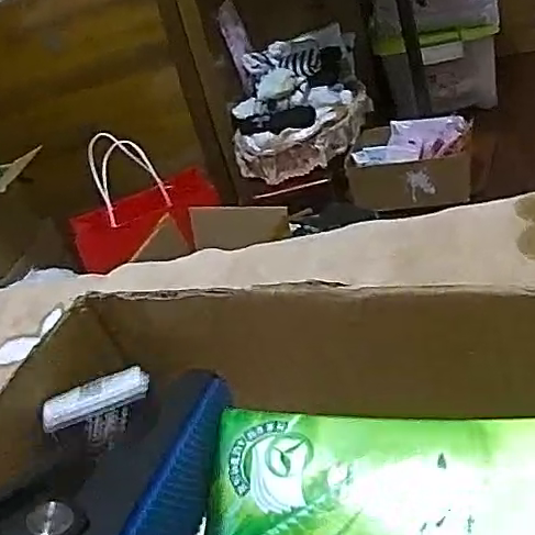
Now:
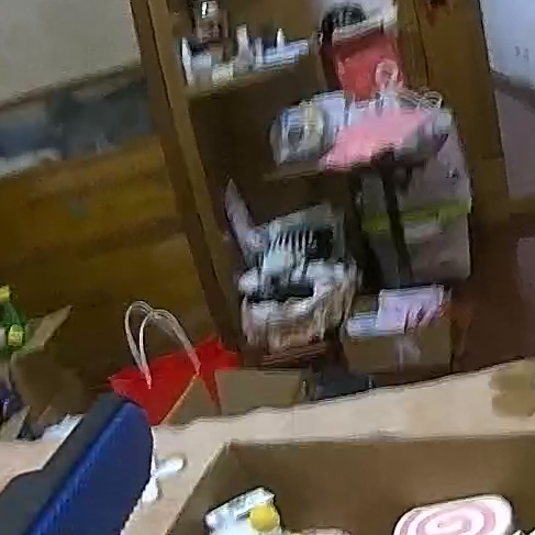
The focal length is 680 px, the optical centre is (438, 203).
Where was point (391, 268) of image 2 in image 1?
[406, 97]
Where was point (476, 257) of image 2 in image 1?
[502, 88]
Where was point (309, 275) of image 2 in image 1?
[310, 100]
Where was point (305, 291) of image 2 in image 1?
[306, 119]
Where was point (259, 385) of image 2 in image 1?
[238, 222]
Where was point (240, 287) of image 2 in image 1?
[233, 116]
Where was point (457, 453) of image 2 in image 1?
[452, 323]
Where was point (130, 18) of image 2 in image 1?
out of view
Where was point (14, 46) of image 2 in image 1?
out of view
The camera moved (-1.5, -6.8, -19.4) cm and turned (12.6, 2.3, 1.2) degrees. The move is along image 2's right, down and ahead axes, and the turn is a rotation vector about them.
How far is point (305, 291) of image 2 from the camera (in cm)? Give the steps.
Match in image 1: (306, 119)
Lens distortion: small
With the camera's turn undone = (306, 119) rotated by (-12.6, -2.3, -1.2) degrees = (278, 272)
Parallax in x = 278 − 305 = -27 px
Pixels from centre = 278 − 438 = -160 px
Depth = (focal length × move right − pixels from centre × move ahead) / parallax = (680 × (-1.5) − (-160) × (-19.4)) / (-27) = (-1020 − 3104) / (-27) = -4124 / (-27) = 152.7 cm
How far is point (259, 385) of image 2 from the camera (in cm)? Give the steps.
Match in image 1: (238, 222)
Lens distortion: too large to triangulate
Depth ≈ 108.6 cm
